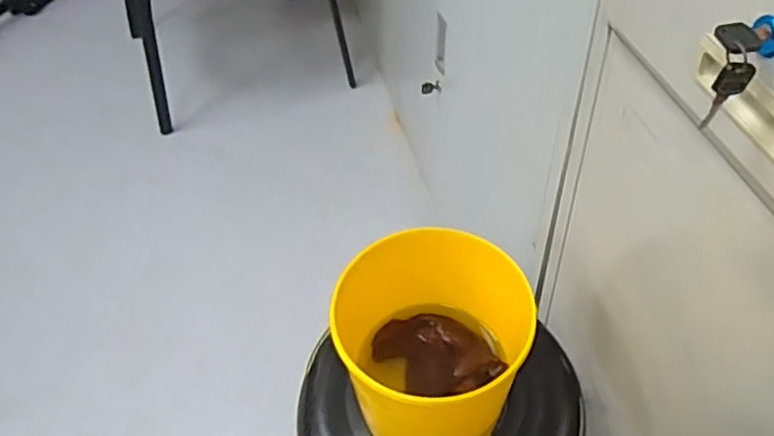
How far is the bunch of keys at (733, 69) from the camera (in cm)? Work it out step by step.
Endpoints: (723, 24), (706, 127)
Real size ≈ 6.1 cm
Size in pixels = sqrt((723 - 706)^2 + (127 - 24)^2) = 104 px
Focal length ≈ 650 px
Depth = focal length * real size / size in pixels = 650 * 6.1 / 104 = 38.1 cm
